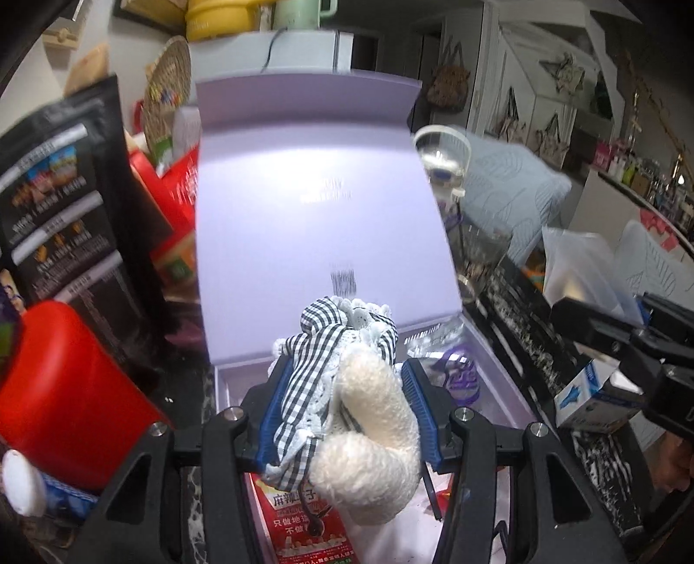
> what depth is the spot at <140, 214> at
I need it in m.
Approximately 0.150 meters
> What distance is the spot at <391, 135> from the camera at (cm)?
Approximately 24.7 centimeters
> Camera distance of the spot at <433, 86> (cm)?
Approximately 158.1 centimeters
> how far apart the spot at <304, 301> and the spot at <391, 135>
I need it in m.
Approximately 0.199 meters
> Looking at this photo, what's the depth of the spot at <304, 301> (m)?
Approximately 0.199 meters
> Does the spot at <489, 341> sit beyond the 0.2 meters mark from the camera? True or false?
True
